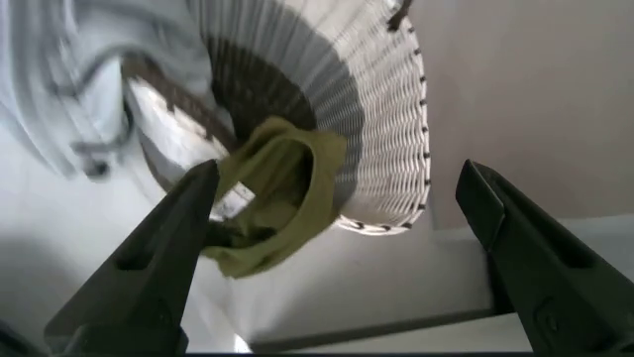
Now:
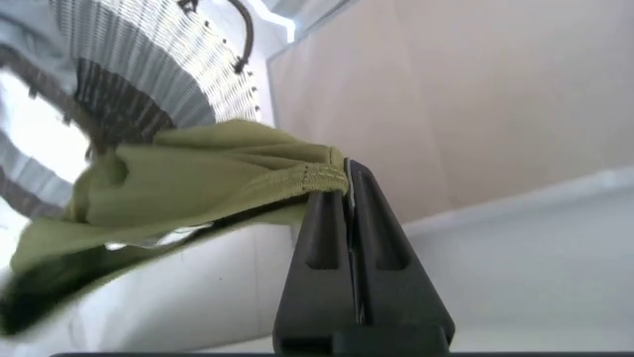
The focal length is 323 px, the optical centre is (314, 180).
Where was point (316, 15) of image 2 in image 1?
out of view
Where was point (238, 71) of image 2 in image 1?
[393, 29]
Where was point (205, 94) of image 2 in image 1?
[344, 62]
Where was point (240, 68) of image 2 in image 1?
[396, 24]
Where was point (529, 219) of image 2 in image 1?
out of view
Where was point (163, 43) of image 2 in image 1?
[294, 2]
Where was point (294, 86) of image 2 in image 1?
[435, 27]
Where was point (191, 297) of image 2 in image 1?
[330, 280]
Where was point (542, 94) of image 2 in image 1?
out of view
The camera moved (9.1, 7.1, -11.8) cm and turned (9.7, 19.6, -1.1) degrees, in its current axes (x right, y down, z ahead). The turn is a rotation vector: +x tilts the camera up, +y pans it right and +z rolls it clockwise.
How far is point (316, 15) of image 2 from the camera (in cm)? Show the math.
Same point in image 1: out of view, so can't triangulate
Depth by eye ≈ 142.3 cm
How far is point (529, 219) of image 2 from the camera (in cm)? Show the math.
Same point in image 1: out of view, so can't triangulate
Depth by eye ≈ 72.6 cm
